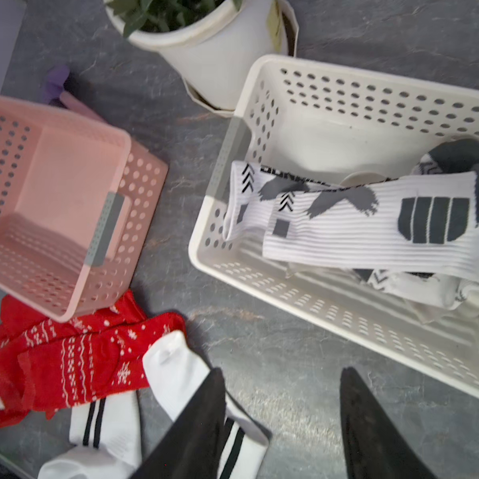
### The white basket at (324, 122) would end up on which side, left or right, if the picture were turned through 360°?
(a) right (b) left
a

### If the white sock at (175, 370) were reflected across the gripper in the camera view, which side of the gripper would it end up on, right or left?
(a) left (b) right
b

